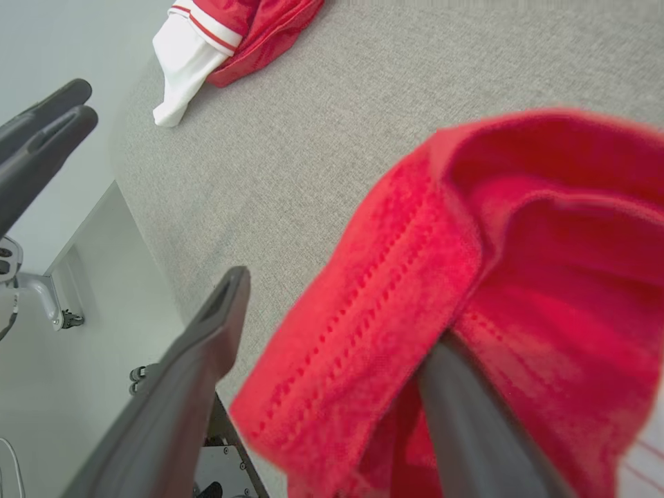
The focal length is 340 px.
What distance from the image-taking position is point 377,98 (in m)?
0.21

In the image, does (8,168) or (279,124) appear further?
(279,124)

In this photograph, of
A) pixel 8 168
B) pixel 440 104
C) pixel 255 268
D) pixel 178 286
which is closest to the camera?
pixel 8 168

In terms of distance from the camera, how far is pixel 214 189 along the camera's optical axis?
270 millimetres

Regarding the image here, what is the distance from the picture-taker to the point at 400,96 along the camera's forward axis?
20.6 centimetres

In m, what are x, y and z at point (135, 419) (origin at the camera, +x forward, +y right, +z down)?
(0.057, -0.035, 0.031)

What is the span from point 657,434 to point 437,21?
0.23 m

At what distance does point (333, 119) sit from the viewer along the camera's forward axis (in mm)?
224

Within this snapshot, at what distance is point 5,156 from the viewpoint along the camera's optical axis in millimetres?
162

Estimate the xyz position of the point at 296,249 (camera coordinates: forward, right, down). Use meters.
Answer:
(0.214, -0.023, 0.000)

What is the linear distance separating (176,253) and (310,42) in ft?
0.66

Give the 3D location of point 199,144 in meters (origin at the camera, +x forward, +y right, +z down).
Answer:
(0.294, -0.118, -0.094)

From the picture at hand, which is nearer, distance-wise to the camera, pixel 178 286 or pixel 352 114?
pixel 352 114

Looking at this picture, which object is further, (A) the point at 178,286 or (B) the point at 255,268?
(A) the point at 178,286

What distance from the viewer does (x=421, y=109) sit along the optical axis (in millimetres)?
197

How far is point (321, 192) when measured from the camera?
0.703 ft

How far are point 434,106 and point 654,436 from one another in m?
0.17

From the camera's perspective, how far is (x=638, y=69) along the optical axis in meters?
0.16

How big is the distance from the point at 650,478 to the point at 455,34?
0.23m

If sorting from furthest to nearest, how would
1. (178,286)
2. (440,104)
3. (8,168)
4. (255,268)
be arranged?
(178,286) → (255,268) → (440,104) → (8,168)

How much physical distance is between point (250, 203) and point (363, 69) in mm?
119

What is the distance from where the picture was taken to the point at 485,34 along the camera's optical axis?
0.634ft

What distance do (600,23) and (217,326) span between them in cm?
22.3
